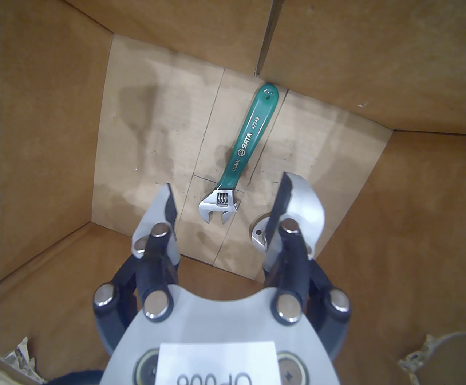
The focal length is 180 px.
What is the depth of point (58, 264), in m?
0.16
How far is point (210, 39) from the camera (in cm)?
10.9
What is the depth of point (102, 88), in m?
0.17
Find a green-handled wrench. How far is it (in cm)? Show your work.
Position in the image: (220, 199)
Opposite edges: (216, 210), (277, 90)
Apparent size = sqrt((277 - 216)^2 + (210 - 90)^2) = 135 px
Actual size ≈ 12.9 cm
Distance from the camera = focal length * actual size / apparent size = 180 * 12.9 / 135 = 17.2 cm
